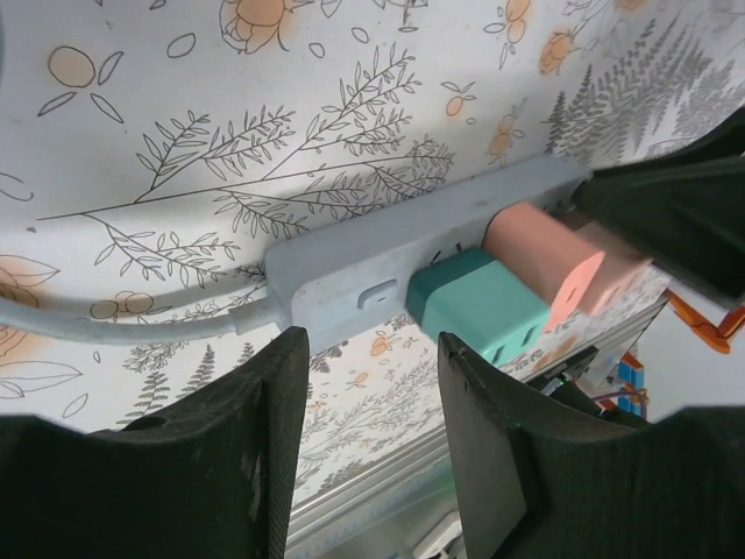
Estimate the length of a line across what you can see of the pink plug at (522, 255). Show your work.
True size ≈ 5.2 cm
Endpoints: (486, 230), (582, 297)
Size in the image = √((582 − 486)² + (297 − 230)²) = 117 px
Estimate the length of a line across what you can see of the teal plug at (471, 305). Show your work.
True size ≈ 5.3 cm
Endpoints: (428, 267), (522, 351)
Size in the image = √((522 − 428)² + (351 − 267)²) = 126 px
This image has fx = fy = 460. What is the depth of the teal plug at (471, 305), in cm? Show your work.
Depth = focal length × true size / size in the image = 460 × 5.3 / 126 = 19.3 cm
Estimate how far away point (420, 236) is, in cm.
18.0
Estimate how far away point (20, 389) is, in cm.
15.0
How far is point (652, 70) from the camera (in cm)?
25.9
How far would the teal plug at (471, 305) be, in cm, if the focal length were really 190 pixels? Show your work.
Depth = focal length × true size / size in the image = 190 × 5.3 / 126 = 8.0 cm
